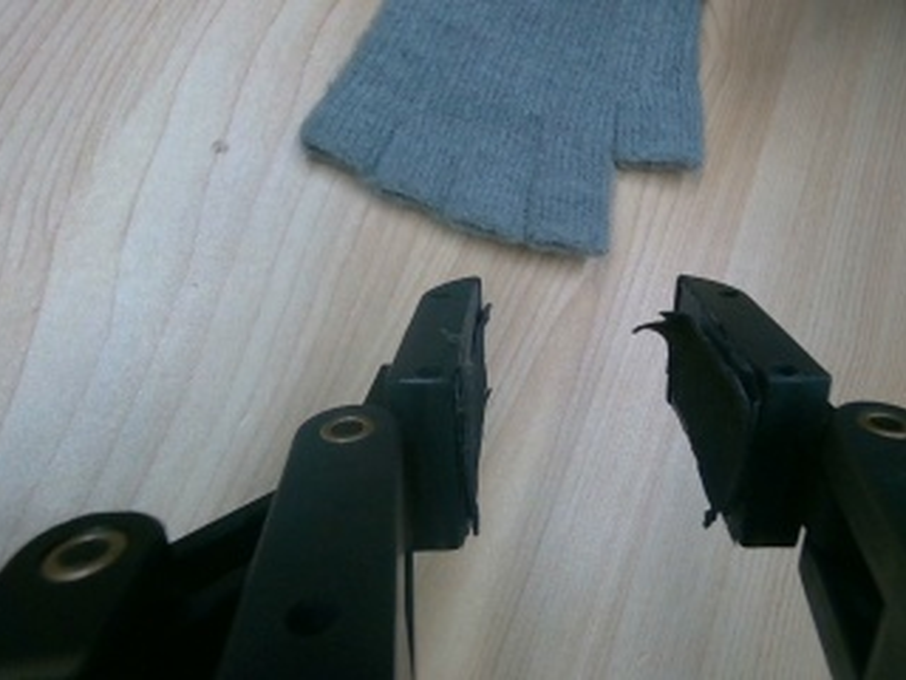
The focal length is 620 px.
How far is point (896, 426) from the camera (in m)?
0.07
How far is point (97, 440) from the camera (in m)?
0.15
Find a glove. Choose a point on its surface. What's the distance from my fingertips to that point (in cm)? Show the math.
Where the fingertips would meet: pixel (590, 381), depth ≈ 11.4 cm
Glove: pixel (491, 103), depth ≈ 18.7 cm
Forward = object depth − fingertip depth = 18.7 − 11.4 = 7.3 cm
Right of the fingertips ≈ -2.4 cm
Down from the fingertips ≈ -8.0 cm
Total distance = √(forward² + right² + down²) = √(7.3² + (-2.4)² + (-8.0)²) = 11.1 cm
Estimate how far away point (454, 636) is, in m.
0.16
